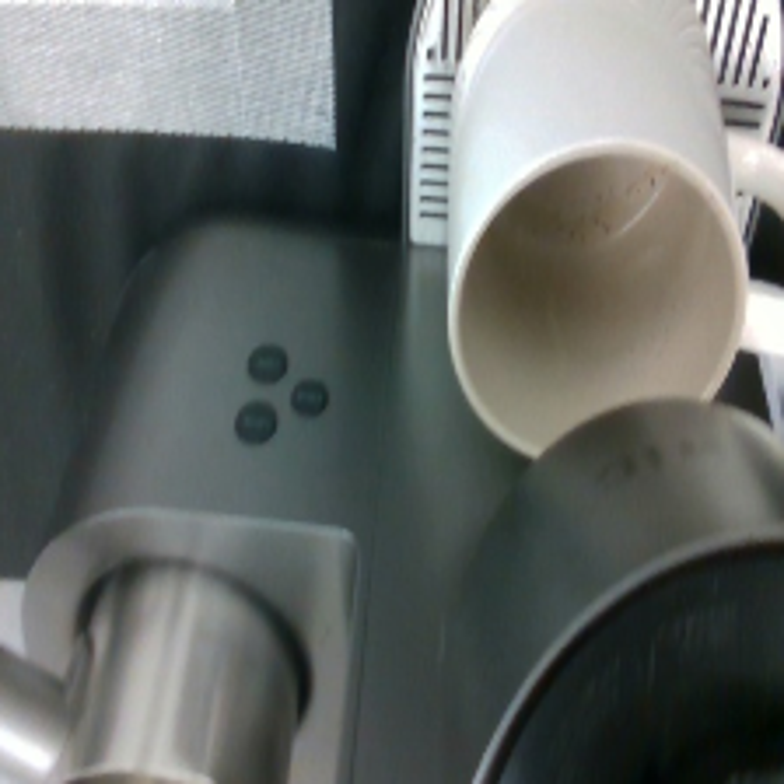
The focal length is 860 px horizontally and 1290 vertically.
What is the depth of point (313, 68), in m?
0.375
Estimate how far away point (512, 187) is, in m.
0.260
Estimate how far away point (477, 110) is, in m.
0.302
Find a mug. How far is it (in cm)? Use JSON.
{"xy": [596, 253], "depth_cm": 36.1}
